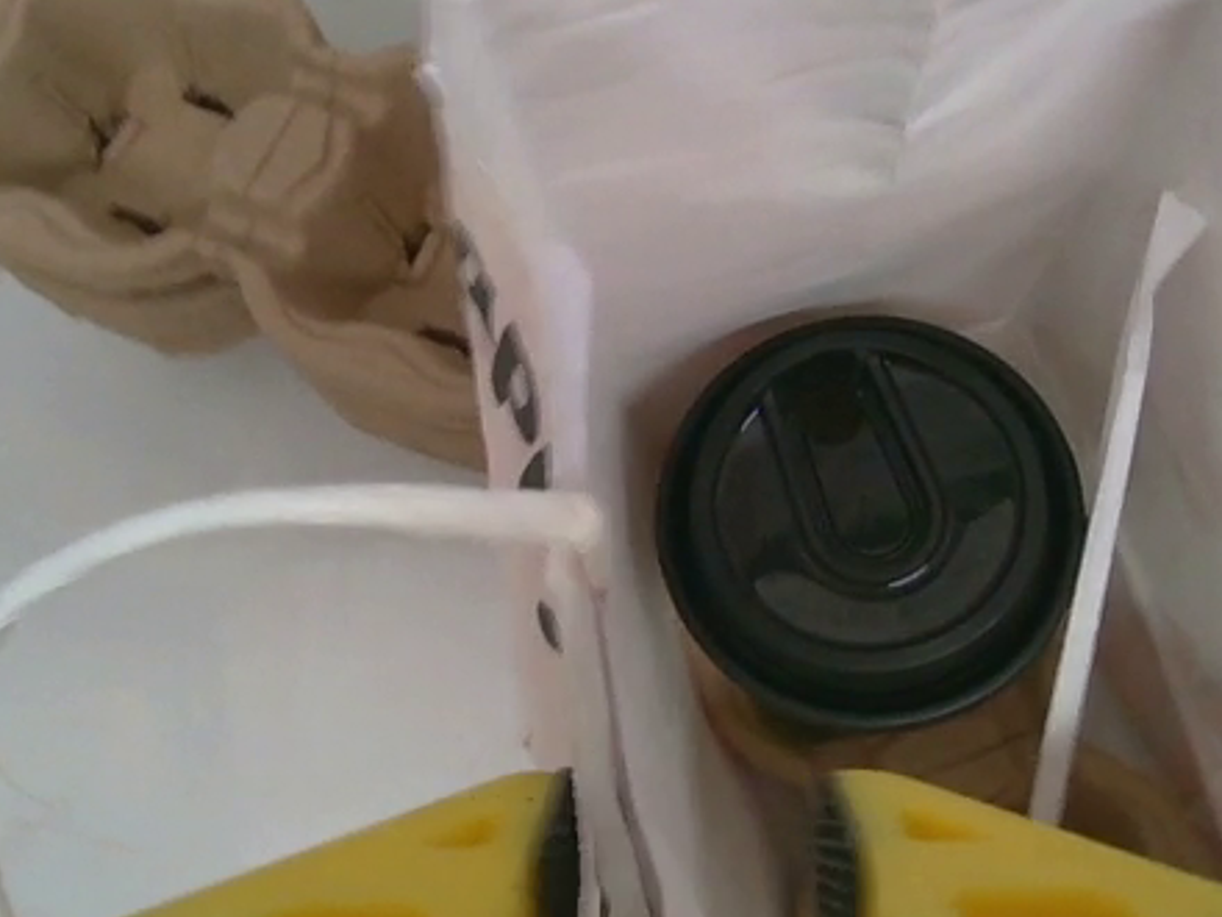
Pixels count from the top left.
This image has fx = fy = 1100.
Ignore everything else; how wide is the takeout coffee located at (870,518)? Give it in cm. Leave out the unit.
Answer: 8.5
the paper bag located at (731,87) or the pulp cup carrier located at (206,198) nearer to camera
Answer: paper bag
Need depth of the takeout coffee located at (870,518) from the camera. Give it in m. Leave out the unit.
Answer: 0.218
